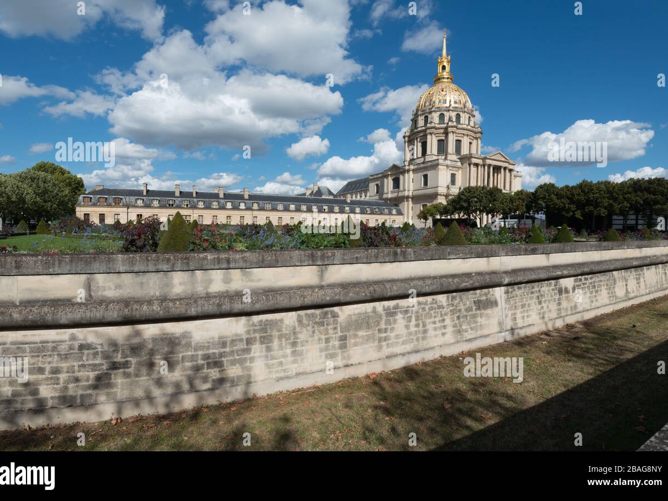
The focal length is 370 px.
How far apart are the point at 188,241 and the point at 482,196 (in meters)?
52.4

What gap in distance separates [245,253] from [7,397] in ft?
12.1

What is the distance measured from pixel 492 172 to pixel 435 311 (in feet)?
256

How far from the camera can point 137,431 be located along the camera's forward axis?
16.6 ft

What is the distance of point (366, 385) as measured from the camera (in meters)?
6.79

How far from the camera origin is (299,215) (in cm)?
6925

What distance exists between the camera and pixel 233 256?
6043mm

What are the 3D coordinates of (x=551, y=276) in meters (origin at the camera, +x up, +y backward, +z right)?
(-0.73, -10.46, 6.06)

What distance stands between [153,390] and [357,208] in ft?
225

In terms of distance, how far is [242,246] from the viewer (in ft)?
28.1

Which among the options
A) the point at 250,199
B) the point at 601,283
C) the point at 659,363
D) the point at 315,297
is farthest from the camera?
the point at 250,199

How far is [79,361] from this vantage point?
202 inches

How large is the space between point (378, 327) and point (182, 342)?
11.9 feet

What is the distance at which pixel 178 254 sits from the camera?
572 cm

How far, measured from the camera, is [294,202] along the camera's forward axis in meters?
70.1

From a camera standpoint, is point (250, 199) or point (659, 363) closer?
point (659, 363)

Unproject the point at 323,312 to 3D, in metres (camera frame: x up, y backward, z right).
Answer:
(-1.11, -6.67, -0.19)

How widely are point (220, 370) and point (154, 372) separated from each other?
950 mm

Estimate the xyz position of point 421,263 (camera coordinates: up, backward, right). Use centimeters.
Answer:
(-29, -815, 191)

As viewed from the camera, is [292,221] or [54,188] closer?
[54,188]

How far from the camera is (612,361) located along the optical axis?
8.19m
